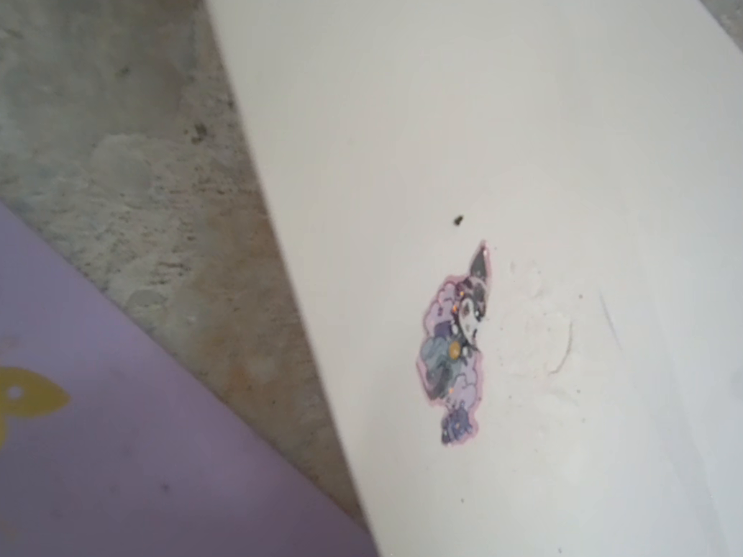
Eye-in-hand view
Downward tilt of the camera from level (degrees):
72
